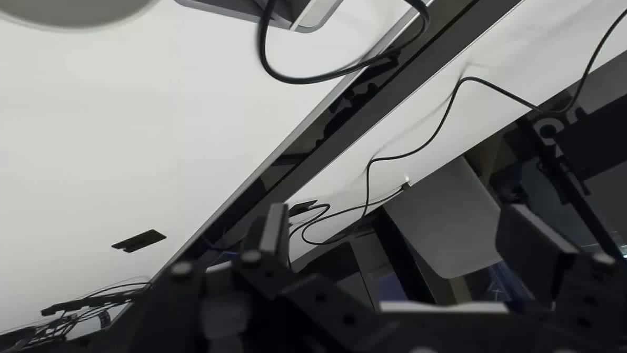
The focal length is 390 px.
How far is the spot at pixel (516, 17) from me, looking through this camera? around 528 mm
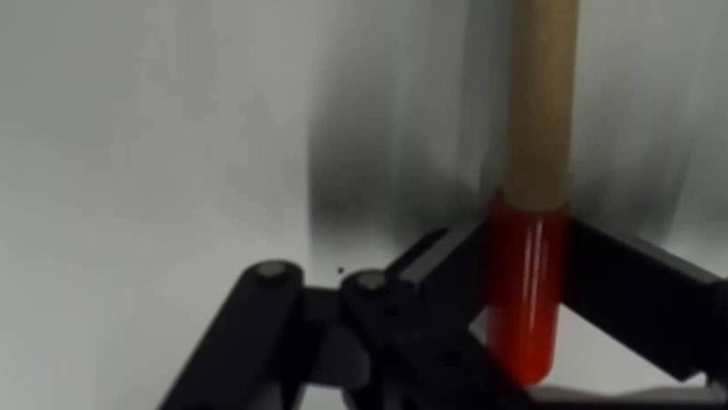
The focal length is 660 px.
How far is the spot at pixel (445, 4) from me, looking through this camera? around 138 mm
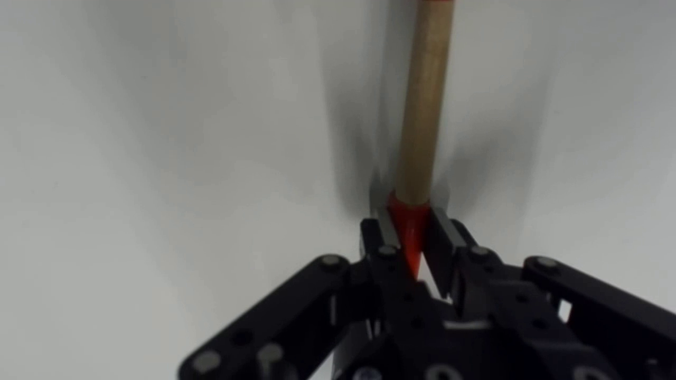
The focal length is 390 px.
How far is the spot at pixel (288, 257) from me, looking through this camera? around 199 mm
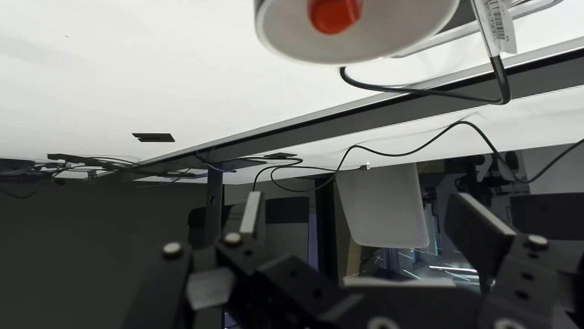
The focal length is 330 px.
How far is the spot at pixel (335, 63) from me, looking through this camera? around 179 mm
